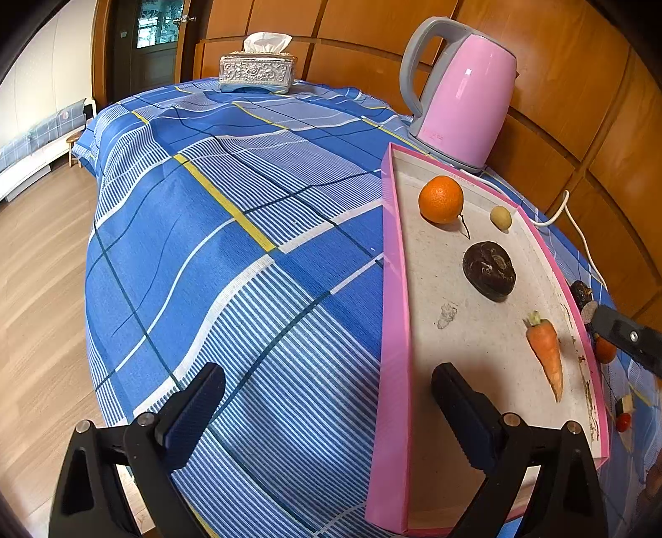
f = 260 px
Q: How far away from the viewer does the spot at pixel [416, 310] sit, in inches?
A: 5.4 in
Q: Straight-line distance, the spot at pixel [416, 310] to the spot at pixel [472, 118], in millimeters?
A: 340 mm
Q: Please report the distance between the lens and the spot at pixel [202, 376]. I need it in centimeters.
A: 8.7 cm
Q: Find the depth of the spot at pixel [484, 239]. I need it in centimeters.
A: 22.0 cm
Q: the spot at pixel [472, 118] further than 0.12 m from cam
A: Yes
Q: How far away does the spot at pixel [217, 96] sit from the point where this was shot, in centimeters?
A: 40.4 cm
